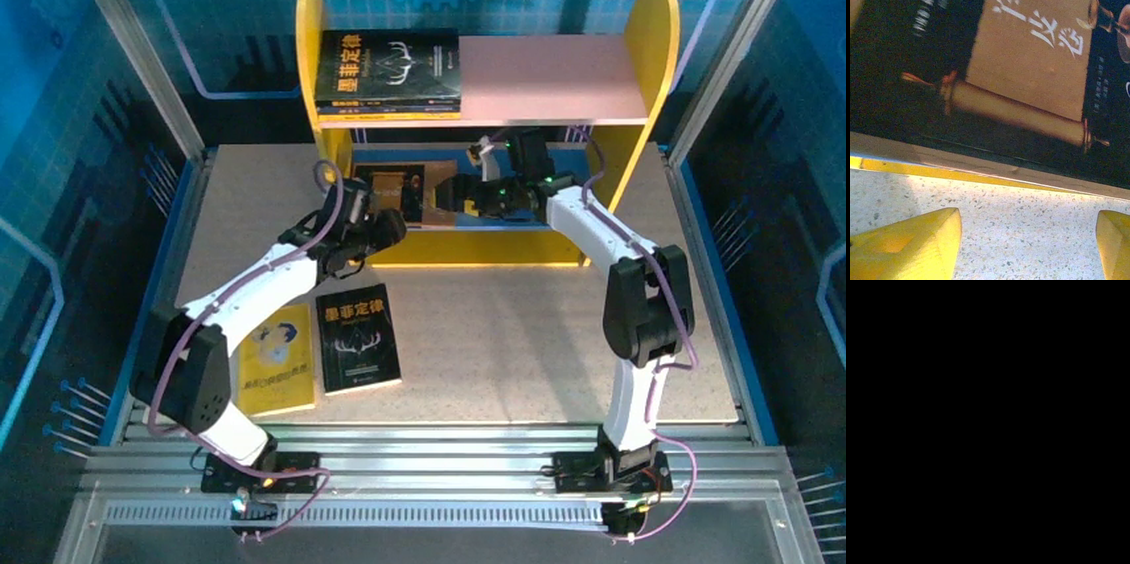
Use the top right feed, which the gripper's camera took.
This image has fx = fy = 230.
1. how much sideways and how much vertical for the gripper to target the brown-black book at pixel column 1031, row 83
Before approaching the brown-black book at pixel column 1031, row 83, the arm must first move 0.1 centimetres right and 4.8 centimetres up.
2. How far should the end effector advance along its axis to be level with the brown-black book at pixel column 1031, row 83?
Counting only the direction the gripper points, the brown-black book at pixel column 1031, row 83 is ahead of the jaw tips by 3.0 centimetres.
